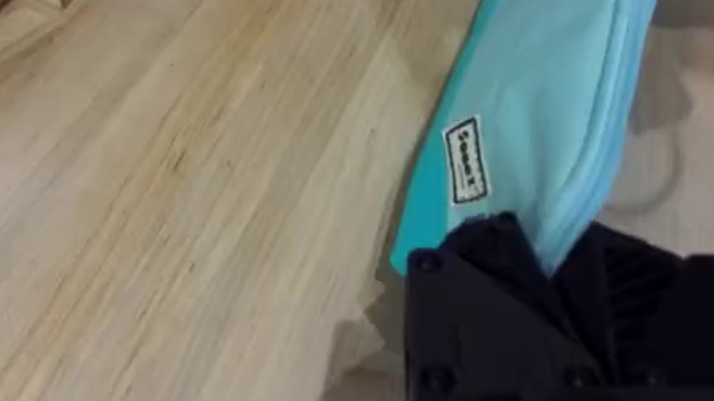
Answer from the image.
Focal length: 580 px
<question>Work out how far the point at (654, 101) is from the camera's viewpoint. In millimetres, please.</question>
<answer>~327 millimetres</answer>
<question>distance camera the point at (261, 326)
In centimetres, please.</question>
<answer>~23.6 centimetres</answer>
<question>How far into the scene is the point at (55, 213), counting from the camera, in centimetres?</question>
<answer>~24.3 centimetres</answer>
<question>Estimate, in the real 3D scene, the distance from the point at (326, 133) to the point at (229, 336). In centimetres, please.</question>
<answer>~10.4 centimetres</answer>
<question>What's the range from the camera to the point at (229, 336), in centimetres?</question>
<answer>~23.3 centimetres</answer>
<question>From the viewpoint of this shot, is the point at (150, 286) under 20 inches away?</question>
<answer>yes</answer>
